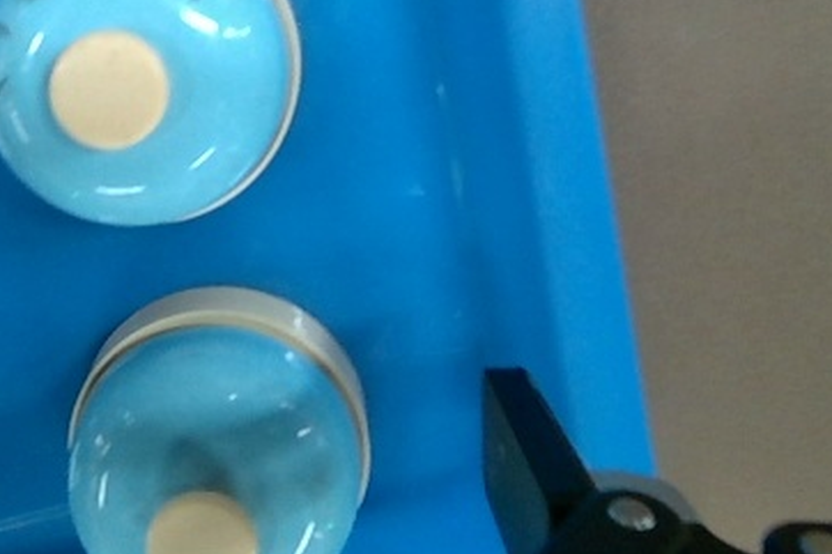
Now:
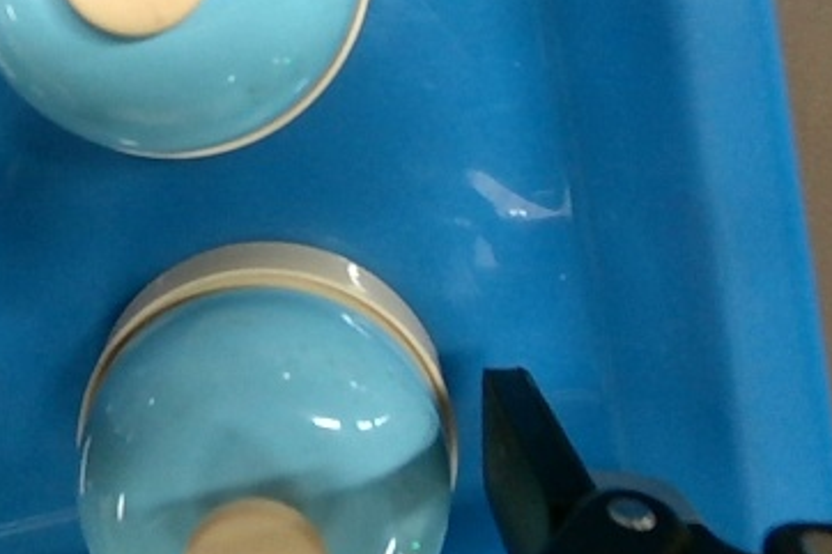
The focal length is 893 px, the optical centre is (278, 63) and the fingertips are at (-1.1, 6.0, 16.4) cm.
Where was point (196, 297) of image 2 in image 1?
[162, 333]
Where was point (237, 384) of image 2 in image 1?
[192, 403]
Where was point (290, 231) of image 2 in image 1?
[240, 275]
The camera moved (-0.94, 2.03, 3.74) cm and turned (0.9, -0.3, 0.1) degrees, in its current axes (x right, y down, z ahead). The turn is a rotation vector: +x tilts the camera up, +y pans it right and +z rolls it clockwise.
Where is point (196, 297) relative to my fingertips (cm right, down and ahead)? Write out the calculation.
In image 1: (162, 333)
Lens distortion: small
With the camera's turn undone = (162, 333) rotated by (-0.9, 0.3, -0.1) degrees = (167, 348)
Parallax in y = 348 - 297 = 51 px
Pixels from centre = 348 - 63 = 285 px
Depth = (focal length * move down - pixels from centre * move ahead) / parallax = (893 * 2.03 - 285 * 3.74) / 51 = (1812.79 - 1065.9) / 51 = 746.89 / 51 = 14.6 cm
Right of the camera = (x - centre x) * depth / focal length = (196 - 278) * 14.6 / 893 = -1.3 cm
Down from the camera = (y - centre y) * depth / focal length = (297 - 63) * 14.6 / 893 = 3.8 cm
From the fingertips = (right, down, depth) - fingertips = (-1.3, 3.8, 14.6) - (-1.1, 6.0, 16.4) = (-0.2, -2.2, -1.8) cm
If I closed now, would that point be between the fingertips? no
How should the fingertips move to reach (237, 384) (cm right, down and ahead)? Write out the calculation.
In image 1: (192, 403)
Lens distortion: small
With the camera's turn undone = (192, 403) rotated by (-0.9, 0.3, -0.1) degrees = (197, 419)
Parallax in x = 197 - 237 = -40 px
Pixels from centre = 197 - 278 = -81 px
Depth = (focal length * move right - pixels from centre * move ahead) / parallax = (893 * (-0.94) - (-81) * 3.74) / (-40) = (-839.42 - (-302.94)) / (-40) = -536.48 / (-40) = 13.4 cm
Right of the camera = (x - centre x) * depth / focal length = (237 - 278) * 13.4 / 893 = -0.6 cm
Down from the camera = (y - centre y) * depth / focal length = (384 - 63) * 13.4 / 893 = 4.8 cm
From the fingertips = (right, down, depth) - fingertips = (-0.6, 4.8, 13.4) - (-1.1, 6.0, 16.4) = (0.5, -1.2, -3.0) cm
If I closed now, would that point be between the fingertips? maybe
